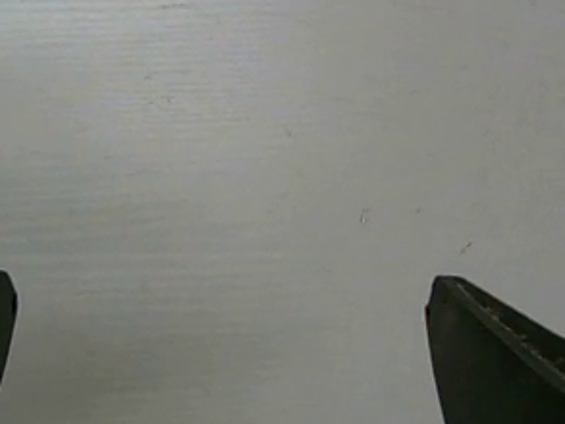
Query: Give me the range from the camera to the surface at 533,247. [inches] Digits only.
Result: 14
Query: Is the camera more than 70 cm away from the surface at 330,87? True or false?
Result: false
